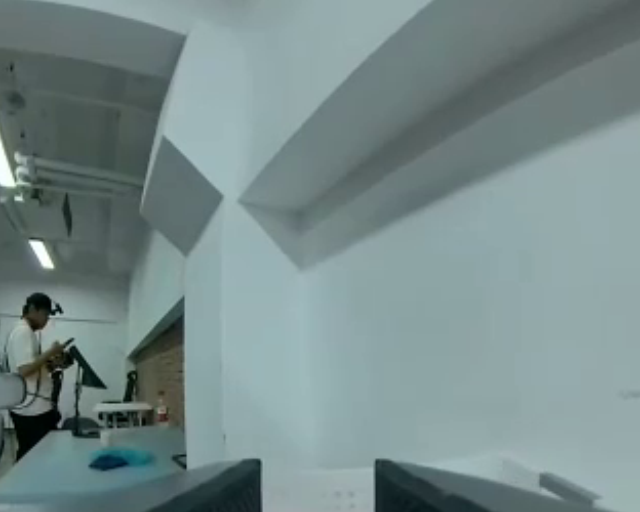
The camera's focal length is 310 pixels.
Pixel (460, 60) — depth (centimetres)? 38.3cm
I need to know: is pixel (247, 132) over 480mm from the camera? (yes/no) yes
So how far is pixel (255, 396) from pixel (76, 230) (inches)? 172.7in
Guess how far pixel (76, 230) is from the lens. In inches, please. 140.7in
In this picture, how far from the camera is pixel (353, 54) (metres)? 0.409m
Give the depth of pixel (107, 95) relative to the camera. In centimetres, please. 196.6cm
